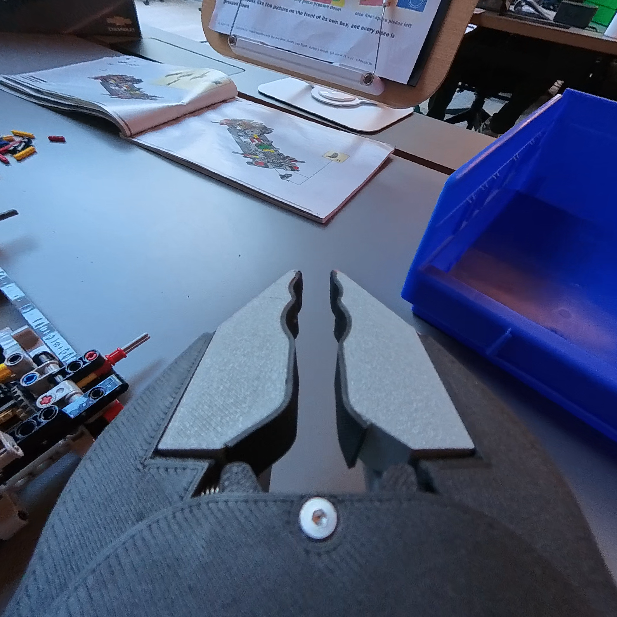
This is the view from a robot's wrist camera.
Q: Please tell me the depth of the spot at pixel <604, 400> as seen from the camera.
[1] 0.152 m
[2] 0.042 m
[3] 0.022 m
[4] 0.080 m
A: [1]
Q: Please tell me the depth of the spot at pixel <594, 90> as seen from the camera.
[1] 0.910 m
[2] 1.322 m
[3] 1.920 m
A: [2]
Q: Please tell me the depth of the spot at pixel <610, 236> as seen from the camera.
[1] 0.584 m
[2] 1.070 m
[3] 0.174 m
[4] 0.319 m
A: [4]
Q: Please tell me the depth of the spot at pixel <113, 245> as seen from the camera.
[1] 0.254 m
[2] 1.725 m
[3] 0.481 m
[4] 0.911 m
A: [1]
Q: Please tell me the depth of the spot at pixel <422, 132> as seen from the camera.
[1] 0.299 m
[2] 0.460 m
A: [2]
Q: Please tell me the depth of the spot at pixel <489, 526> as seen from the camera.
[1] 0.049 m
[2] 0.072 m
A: [1]
